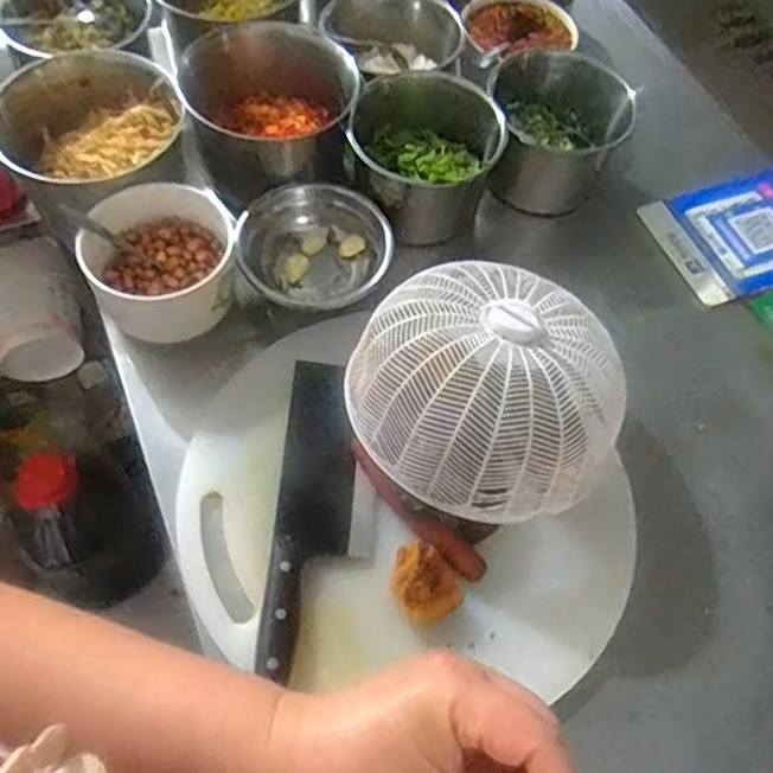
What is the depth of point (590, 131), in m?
0.77
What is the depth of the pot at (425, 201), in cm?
79.3
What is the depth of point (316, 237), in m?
0.73
